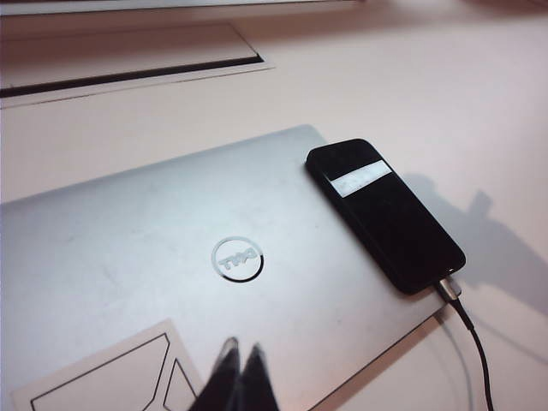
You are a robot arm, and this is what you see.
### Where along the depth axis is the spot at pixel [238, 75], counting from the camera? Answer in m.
0.487

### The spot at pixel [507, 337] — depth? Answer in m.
0.340

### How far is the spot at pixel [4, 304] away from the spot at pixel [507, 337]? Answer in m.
0.382

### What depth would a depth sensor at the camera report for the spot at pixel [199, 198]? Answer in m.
0.323

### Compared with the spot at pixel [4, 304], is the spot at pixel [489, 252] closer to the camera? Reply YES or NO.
NO

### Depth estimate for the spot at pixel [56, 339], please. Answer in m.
0.230

